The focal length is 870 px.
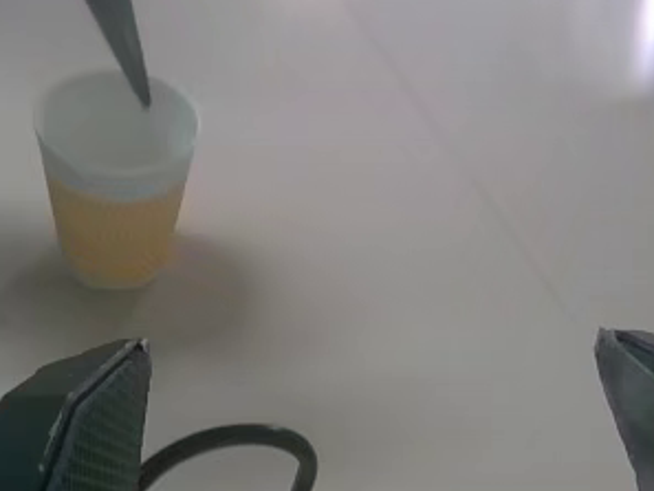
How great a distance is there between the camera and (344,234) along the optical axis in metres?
0.472

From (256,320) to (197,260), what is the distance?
0.046 metres

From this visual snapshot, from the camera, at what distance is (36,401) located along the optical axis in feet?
0.255

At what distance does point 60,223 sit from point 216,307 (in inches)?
3.25

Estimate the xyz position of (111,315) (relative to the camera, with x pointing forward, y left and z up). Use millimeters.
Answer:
(401, 101, -33)

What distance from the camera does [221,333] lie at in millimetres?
407

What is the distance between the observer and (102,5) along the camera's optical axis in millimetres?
317

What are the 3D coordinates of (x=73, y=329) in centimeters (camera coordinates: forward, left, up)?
(39.3, 11.6, -3.9)

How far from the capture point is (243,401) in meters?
0.382

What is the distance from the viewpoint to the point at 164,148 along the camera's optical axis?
0.381 metres

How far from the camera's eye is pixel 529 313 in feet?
1.507

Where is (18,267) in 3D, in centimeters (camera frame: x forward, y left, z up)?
(41.1, 14.8, -1.1)

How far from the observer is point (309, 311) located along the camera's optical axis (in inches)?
16.86

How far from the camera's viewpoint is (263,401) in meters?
0.384

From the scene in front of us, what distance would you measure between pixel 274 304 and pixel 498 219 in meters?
0.156
